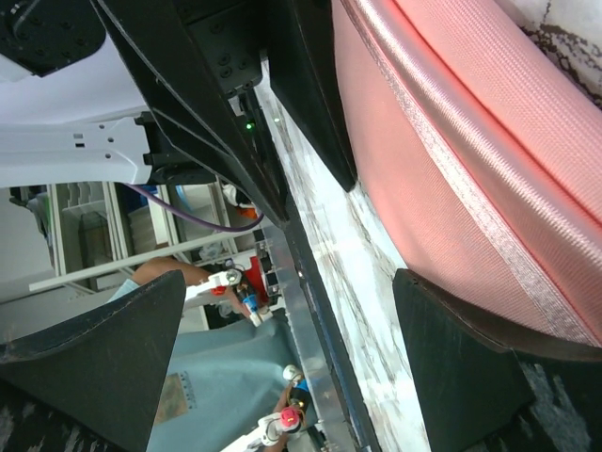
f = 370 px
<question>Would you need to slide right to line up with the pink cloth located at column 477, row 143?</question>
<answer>Yes</answer>
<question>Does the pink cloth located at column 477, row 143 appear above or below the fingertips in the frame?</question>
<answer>Above</answer>
